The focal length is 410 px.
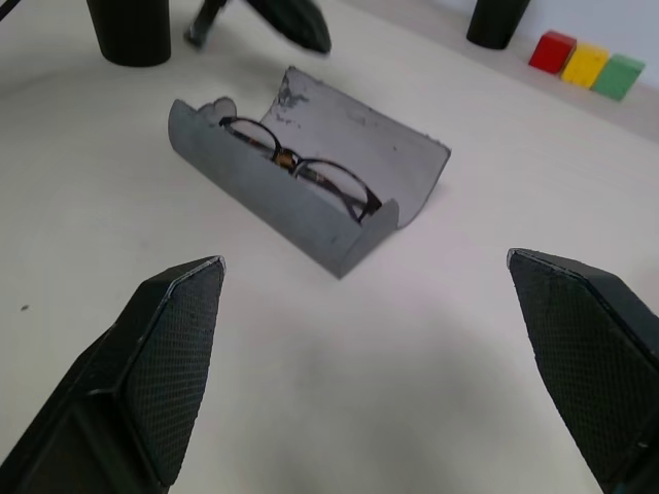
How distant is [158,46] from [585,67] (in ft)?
1.677

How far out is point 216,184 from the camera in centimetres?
26.8

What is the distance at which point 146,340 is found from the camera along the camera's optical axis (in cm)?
6.3

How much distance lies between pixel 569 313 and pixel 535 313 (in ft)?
0.044

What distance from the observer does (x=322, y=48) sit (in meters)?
0.296

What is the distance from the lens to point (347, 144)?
308 millimetres

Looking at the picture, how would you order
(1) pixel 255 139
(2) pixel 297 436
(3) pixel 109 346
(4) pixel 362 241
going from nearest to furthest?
1. (3) pixel 109 346
2. (2) pixel 297 436
3. (4) pixel 362 241
4. (1) pixel 255 139

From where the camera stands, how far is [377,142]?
11.43 inches

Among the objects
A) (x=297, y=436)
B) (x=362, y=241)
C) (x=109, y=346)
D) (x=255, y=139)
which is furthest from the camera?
(x=255, y=139)

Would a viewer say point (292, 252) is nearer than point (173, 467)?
No

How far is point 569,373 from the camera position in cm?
7.6

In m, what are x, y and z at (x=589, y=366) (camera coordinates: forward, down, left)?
(0.070, 0.021, -0.045)

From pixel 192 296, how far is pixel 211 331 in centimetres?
1.5

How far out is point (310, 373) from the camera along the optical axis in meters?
0.181

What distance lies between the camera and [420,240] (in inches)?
10.31

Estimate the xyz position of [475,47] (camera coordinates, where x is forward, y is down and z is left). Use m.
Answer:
(0.572, -0.278, -0.207)

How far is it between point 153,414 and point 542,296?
0.077 m

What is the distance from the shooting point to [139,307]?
0.069 m

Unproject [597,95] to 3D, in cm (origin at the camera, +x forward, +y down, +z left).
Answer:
(52.1, -19.3, -34.4)

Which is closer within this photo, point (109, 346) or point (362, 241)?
point (109, 346)

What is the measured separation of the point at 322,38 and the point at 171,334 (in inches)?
10.92

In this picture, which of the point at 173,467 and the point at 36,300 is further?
the point at 36,300

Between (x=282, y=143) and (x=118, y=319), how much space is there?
0.852ft
